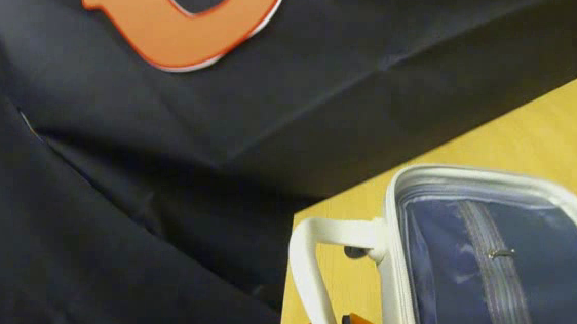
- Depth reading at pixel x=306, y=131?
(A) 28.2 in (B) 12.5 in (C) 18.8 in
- C
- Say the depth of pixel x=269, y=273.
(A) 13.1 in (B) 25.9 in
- B
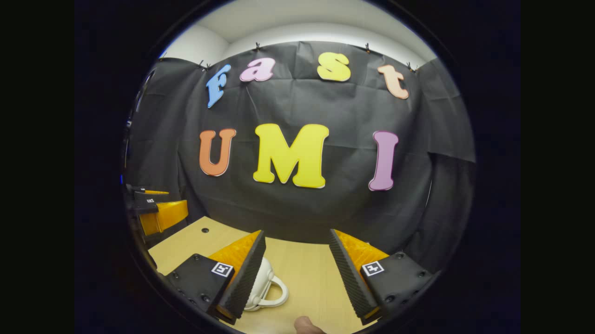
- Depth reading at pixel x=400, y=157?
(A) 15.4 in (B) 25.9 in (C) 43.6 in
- B
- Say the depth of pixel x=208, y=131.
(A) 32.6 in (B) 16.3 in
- A
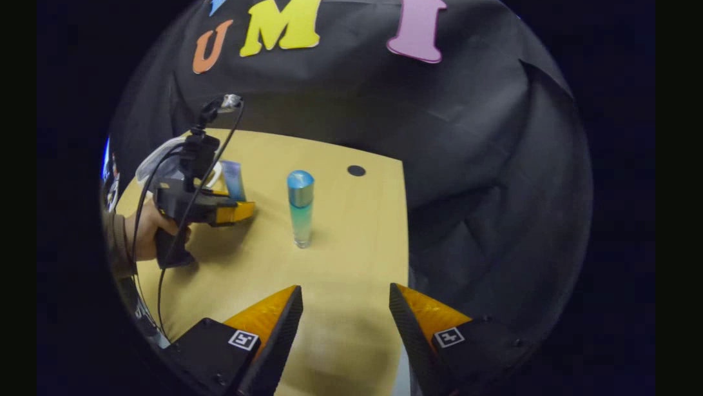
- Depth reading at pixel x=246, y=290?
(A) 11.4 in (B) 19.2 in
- A
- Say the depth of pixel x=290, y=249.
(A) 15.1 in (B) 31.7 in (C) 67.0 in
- A
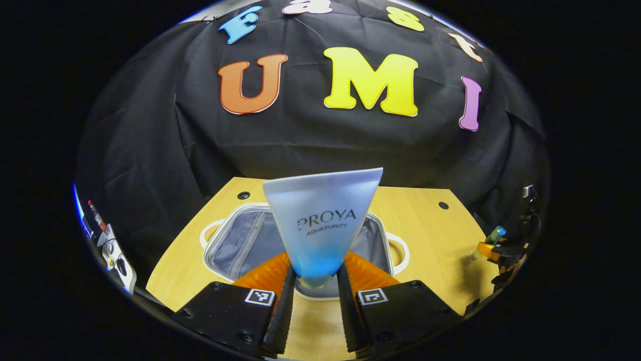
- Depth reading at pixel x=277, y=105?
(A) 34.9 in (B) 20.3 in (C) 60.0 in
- B
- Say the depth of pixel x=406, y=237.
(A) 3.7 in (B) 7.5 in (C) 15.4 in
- C
